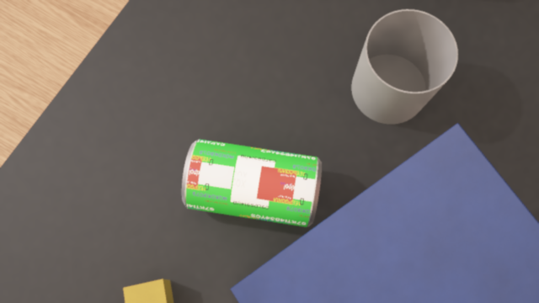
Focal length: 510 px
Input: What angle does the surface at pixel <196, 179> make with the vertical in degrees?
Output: 70
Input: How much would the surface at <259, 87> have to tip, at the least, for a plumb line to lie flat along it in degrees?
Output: 90
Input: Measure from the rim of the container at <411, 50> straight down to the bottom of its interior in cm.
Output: 8.6
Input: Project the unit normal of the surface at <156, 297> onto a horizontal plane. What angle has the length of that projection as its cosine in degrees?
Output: 90
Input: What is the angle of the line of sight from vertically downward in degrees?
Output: 16
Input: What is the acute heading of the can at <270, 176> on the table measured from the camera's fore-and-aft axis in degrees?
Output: 82
